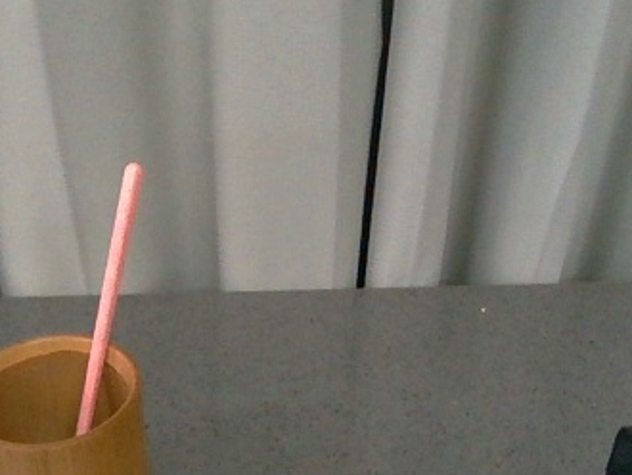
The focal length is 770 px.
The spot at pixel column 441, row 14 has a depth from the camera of 56 cm.
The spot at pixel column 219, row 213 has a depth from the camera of 63 cm.
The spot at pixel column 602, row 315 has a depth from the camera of 66 cm.
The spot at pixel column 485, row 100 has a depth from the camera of 64 cm.
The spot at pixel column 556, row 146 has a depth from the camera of 63 cm.
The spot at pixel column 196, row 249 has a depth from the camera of 68 cm.
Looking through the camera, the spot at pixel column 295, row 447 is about 49 cm away.
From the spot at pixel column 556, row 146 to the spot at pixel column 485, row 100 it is 7 cm.
